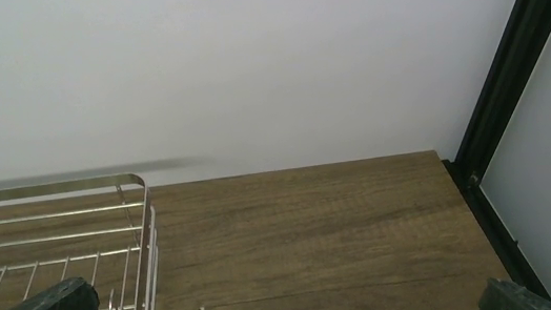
(1) Based on this wrist cam shot, is the rack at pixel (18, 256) left of where the TCP is now?
A: Yes
B: No
Solution: A
(2) Along the direction of approach, how far does the rack lie ahead of the tips?
A: 41 cm
B: 27 cm
C: 61 cm
D: 18 cm
Solution: B
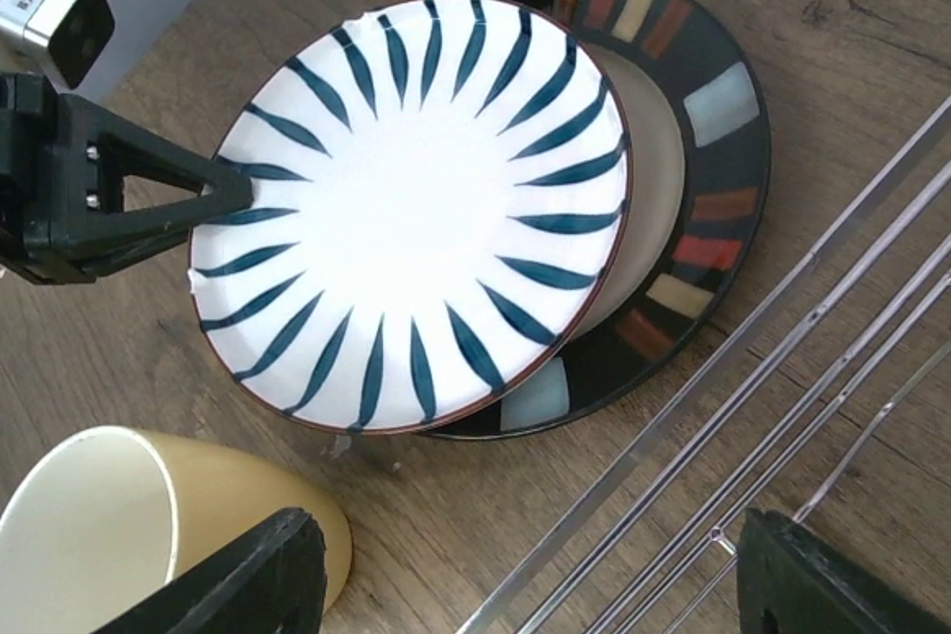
(3) Based on this wrist cam shot, is the plate at pixel (434, 154) left of where the TCP is now?
A: No
B: Yes
Solution: B
(4) Along the direction of approach, how far does the rack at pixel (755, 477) lie ahead of the tips?
A: 39 cm
B: 11 cm
C: 21 cm
D: 74 cm
Solution: B
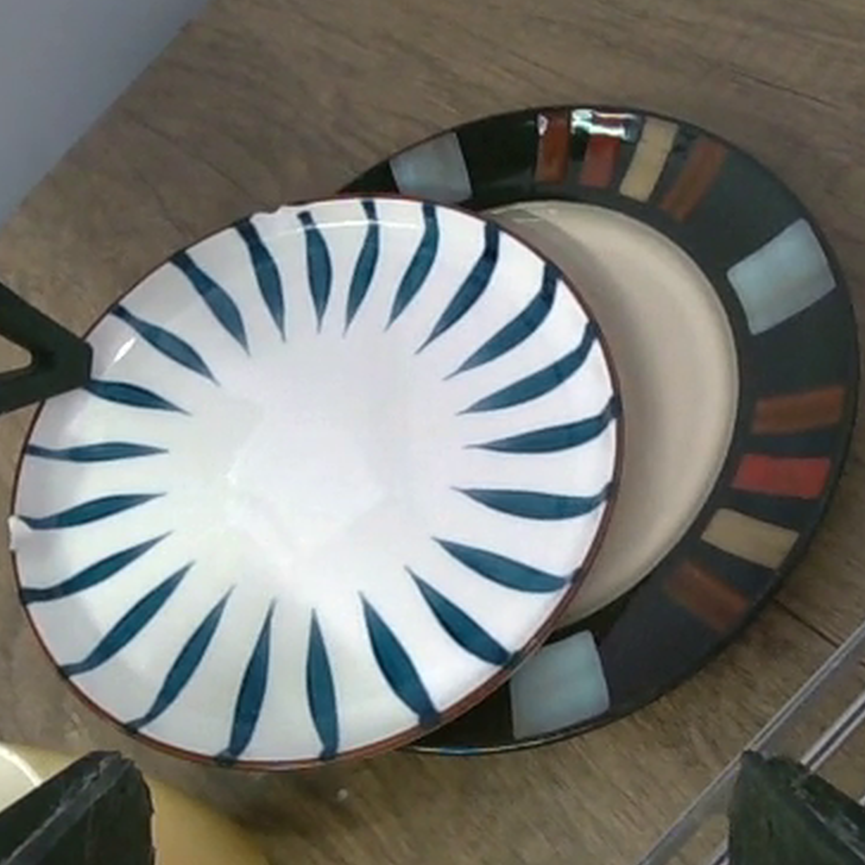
(5) Based on this wrist cam shot, is the plate at pixel (317, 500) left of where the TCP is now?
A: Yes
B: No
Solution: A
(6) Along the direction of approach, how far does the plate at pixel (317, 500) lie ahead of the tips?
A: 150 cm
B: 77 cm
C: 40 cm
D: 21 cm
Solution: D
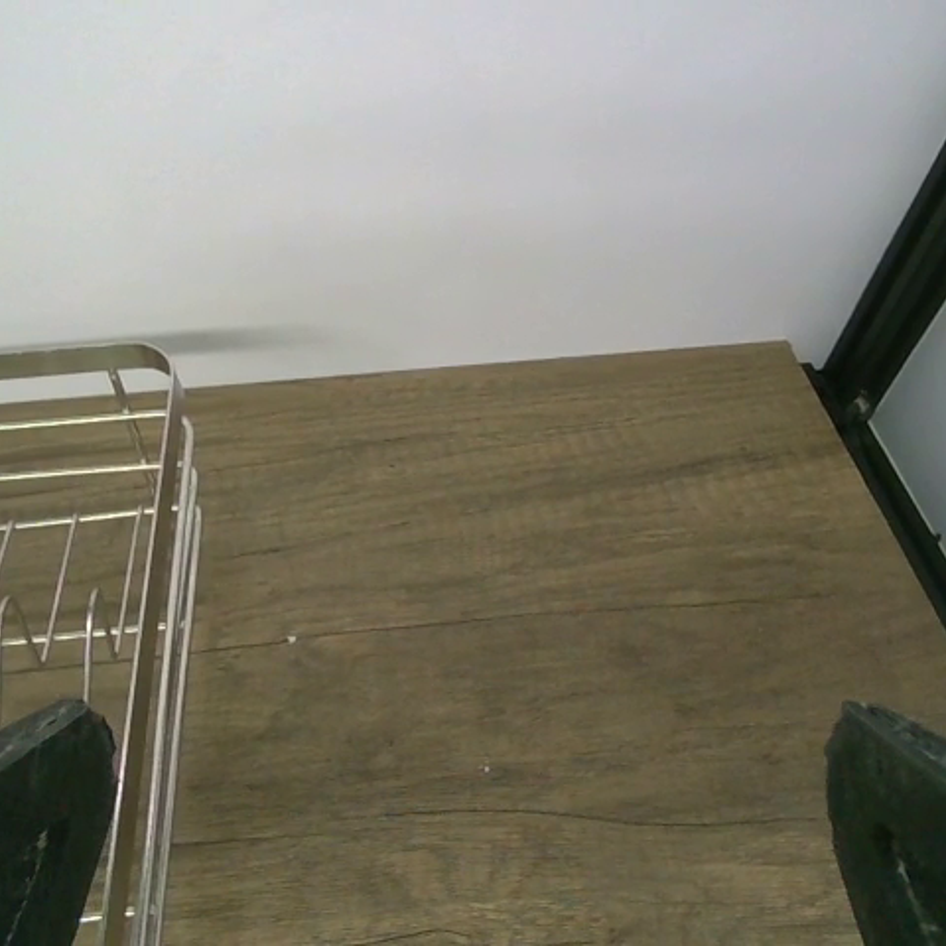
(7) Based on this wrist cam shot, is the rack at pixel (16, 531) left of where the TCP is now?
A: Yes
B: No
Solution: A
(8) Along the direction of approach, how far does the rack lie ahead of the tips?
A: 17 cm
B: 26 cm
Solution: B
